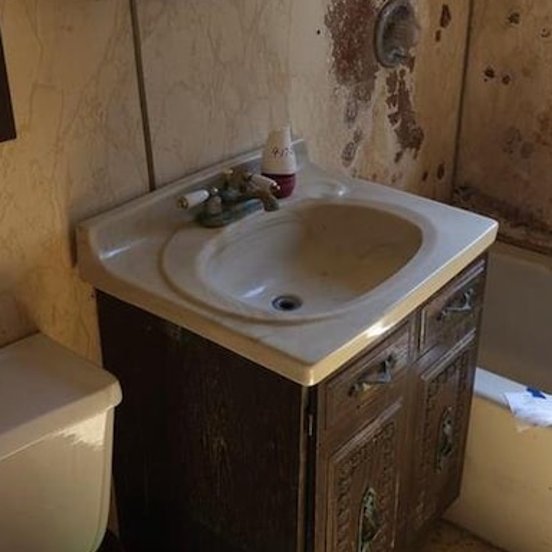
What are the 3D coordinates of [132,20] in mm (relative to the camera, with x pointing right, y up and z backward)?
(-232, 414, -1273)

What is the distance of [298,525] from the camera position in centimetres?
127

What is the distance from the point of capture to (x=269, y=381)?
118 cm

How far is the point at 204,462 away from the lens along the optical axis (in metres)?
1.36

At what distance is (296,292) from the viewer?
1464 mm

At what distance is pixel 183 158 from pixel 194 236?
166 mm

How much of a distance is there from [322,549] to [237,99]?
829 millimetres

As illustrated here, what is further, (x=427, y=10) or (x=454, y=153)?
(x=454, y=153)

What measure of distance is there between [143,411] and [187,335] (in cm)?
24

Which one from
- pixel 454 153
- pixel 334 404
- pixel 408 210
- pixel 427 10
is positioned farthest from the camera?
pixel 454 153

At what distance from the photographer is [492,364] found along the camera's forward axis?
2.39 m

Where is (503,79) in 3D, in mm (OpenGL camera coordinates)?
(648, 558, -2193)

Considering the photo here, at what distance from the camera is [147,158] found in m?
1.40

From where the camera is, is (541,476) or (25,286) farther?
(541,476)

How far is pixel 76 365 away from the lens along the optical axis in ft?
4.04

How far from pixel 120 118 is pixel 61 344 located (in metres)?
0.39

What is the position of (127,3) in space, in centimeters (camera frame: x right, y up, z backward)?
(-24, 44, -126)

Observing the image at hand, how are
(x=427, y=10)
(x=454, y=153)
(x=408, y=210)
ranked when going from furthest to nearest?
(x=454, y=153) > (x=427, y=10) > (x=408, y=210)

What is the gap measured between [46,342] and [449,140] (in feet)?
4.71

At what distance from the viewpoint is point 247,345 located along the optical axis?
1.15 m

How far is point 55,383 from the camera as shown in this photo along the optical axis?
47.0 inches

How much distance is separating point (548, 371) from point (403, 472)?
101cm

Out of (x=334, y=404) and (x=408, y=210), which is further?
(x=408, y=210)
